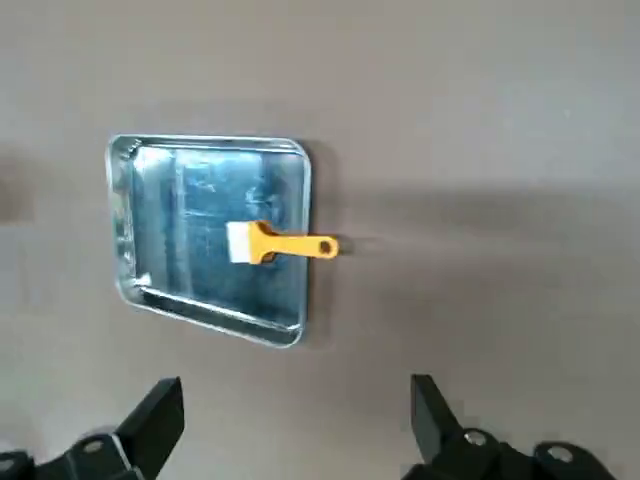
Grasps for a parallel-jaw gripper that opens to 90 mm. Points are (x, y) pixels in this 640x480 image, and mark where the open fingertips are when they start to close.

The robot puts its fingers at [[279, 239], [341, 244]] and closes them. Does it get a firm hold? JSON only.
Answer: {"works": false, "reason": "too_narrow"}

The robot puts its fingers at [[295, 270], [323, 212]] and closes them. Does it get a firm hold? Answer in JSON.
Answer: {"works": true}

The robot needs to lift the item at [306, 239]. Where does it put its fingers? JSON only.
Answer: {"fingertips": [[293, 261], [294, 223]]}

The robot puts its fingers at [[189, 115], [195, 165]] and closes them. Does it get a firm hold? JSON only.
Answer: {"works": true}

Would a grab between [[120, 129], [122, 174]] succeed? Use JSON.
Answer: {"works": false, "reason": "finger_hits_object"}

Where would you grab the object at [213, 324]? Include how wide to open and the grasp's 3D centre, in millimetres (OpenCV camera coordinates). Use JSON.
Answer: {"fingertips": [[185, 295], [190, 326]], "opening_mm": 38, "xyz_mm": [-158, 82, 458]}

